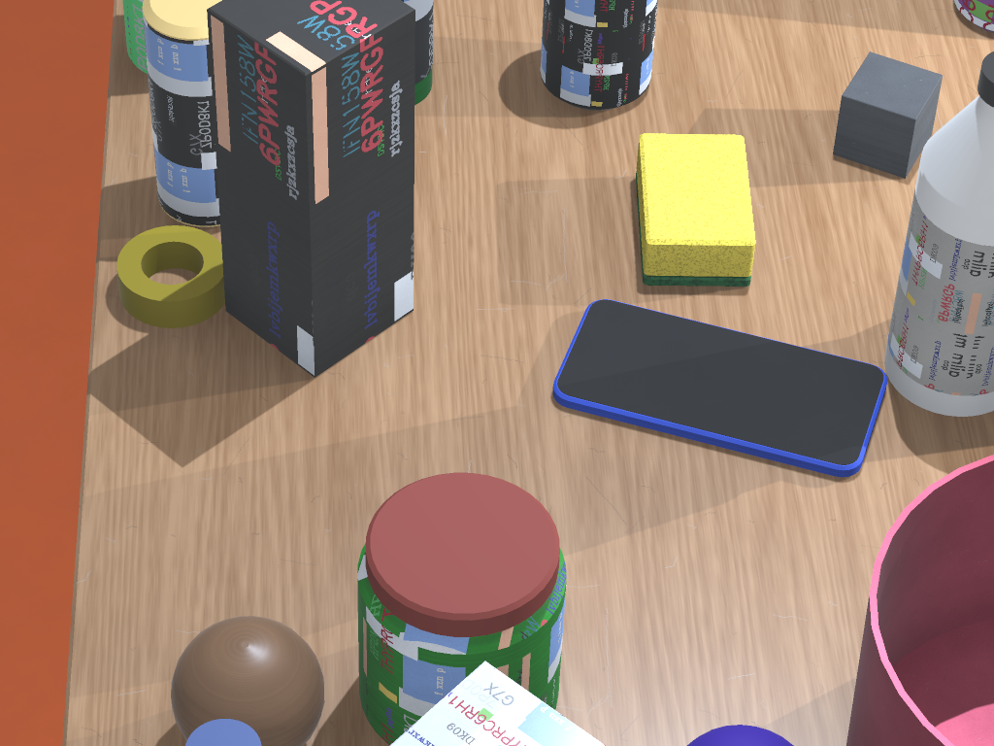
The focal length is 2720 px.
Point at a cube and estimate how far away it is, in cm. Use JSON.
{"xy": [887, 115], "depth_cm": 145.8}
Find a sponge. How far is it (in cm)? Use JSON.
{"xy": [694, 210], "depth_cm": 141.2}
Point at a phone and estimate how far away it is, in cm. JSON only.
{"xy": [721, 388], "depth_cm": 135.6}
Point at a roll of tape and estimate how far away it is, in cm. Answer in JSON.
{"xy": [177, 297], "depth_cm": 137.5}
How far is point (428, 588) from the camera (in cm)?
113.5
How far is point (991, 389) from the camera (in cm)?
134.8
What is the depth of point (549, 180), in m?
1.474
